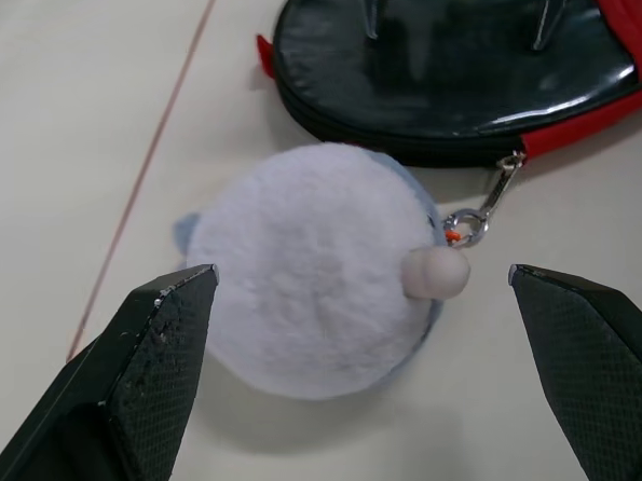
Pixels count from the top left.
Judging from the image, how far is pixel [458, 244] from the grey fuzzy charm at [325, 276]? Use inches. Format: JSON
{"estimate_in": 2.4}
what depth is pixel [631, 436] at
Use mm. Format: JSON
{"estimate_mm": 61}
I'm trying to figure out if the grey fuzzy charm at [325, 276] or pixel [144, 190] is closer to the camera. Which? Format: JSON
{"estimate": "grey fuzzy charm at [325, 276]"}
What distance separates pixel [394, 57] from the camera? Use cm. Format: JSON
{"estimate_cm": 20.8}
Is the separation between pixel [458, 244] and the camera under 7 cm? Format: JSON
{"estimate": false}
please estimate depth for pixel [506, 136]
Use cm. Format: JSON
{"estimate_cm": 17.2}
